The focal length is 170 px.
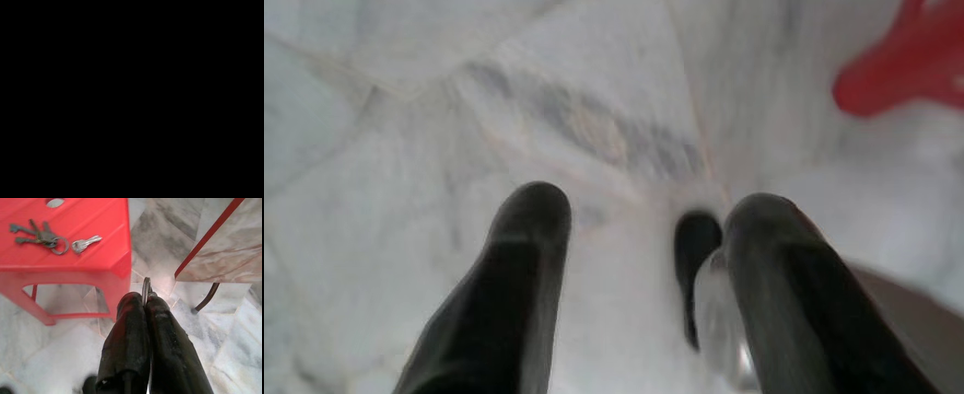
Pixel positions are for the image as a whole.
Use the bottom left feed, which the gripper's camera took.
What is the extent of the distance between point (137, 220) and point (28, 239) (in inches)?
26.87

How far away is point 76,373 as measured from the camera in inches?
23.94

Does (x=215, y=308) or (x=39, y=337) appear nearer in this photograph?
(x=39, y=337)

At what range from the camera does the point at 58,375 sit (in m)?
0.598

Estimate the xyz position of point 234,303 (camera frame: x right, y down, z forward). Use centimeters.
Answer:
(50.3, 4.0, 79.3)

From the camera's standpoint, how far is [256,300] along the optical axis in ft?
2.675

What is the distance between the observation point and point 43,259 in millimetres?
251

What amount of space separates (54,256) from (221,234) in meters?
0.287

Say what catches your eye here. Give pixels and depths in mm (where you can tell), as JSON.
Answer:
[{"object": "keys", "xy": [40, 237], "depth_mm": 255}, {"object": "stool", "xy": [82, 259], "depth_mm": 257}, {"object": "thin metal ring", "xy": [145, 284]}]

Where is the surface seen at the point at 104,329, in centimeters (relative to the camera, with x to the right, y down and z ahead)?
(-10.3, 13.7, 66.4)

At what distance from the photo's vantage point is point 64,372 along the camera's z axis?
60.3 centimetres

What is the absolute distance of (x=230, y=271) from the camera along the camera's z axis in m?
0.426

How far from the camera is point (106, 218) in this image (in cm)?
28.7

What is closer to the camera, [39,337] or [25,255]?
[25,255]

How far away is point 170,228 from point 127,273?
0.683 m

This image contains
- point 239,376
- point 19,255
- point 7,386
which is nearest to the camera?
point 19,255

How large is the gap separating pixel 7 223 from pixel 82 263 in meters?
0.136

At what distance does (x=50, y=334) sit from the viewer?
0.630 metres
